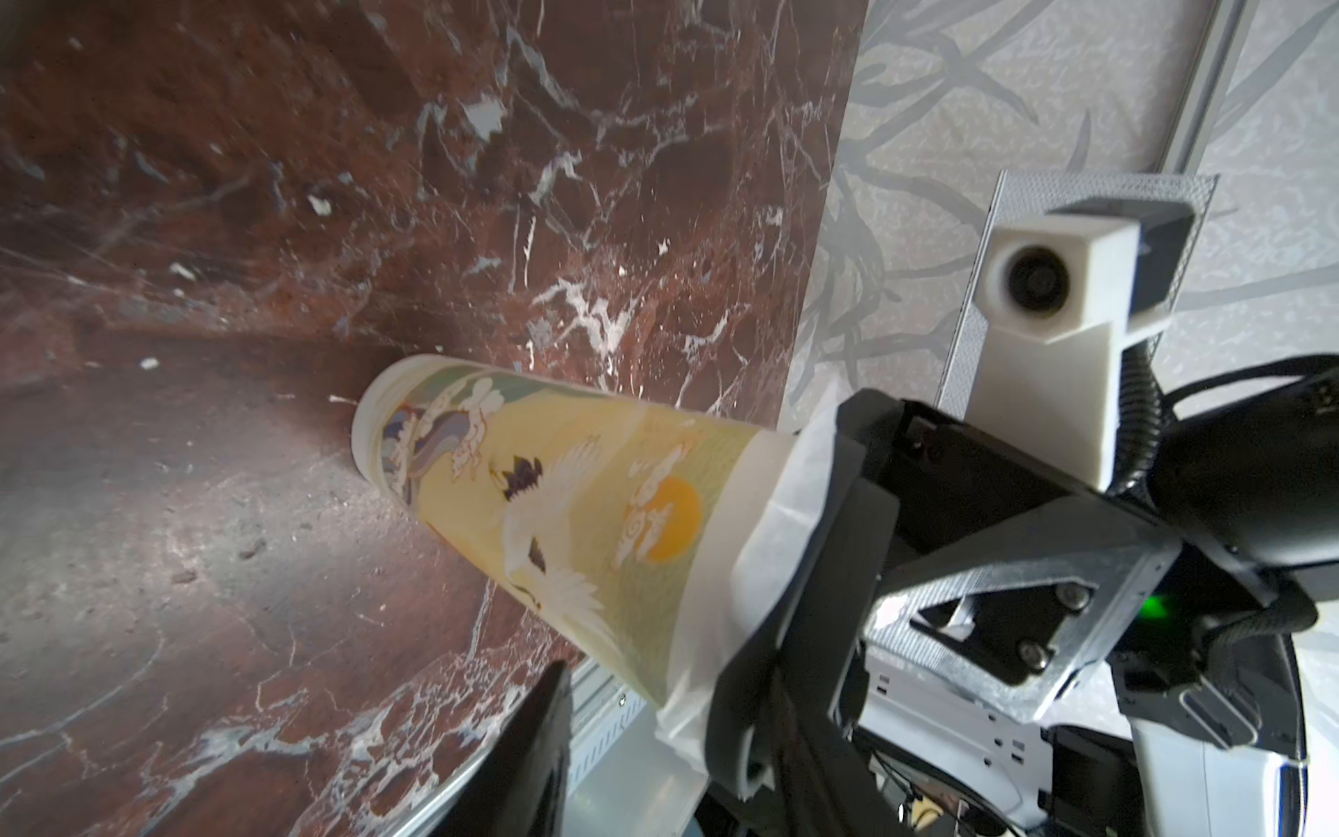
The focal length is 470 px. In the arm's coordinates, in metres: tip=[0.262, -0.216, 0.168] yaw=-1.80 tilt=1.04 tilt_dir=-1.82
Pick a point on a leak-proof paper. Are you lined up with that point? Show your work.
Leak-proof paper: at (781, 522)
Going straight down, the gripper lands at: (665, 682)
Gap right in the image ≈ 0.025 m
Gap up in the image ≈ 0.026 m
Image right, in the arm's axes = (cos(yaw), sin(yaw)) = (cos(-1.80), sin(-1.80)) = (-0.227, -0.974)
Image up, in the arm's axes = (-sin(yaw), cos(yaw)) = (0.974, -0.227)
Move = gap right · image right + gap up · image up = 0.025 · (-0.227, -0.974) + 0.026 · (0.974, -0.227) = (0.020, -0.030) m
Target = tip + move = (0.262, -0.216) + (0.020, -0.030) = (0.282, -0.246) m
Distance to move = √(0.020² + (-0.030)²) = 0.036 m
Lined up (within 0.02 m)? 0.036 ≥ 0.02, so no
